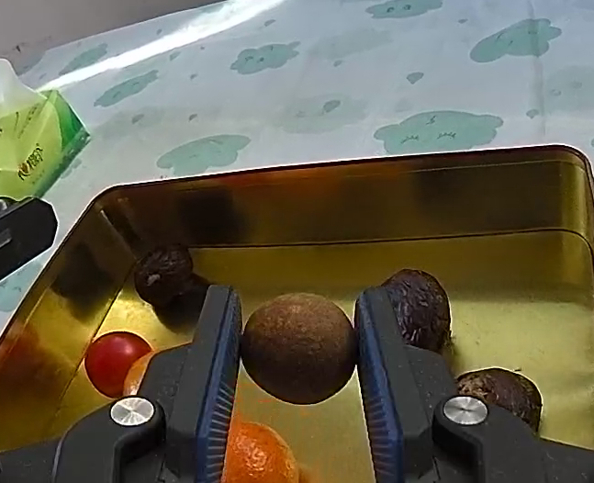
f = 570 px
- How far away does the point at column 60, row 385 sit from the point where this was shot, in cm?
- 25.5 cm
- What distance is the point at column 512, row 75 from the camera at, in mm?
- 317 mm
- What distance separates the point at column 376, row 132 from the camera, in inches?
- 12.8 in
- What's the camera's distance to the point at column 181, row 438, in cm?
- 7.7 cm
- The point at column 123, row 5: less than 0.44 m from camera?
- nope
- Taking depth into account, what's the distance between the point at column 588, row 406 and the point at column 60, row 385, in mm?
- 231 mm
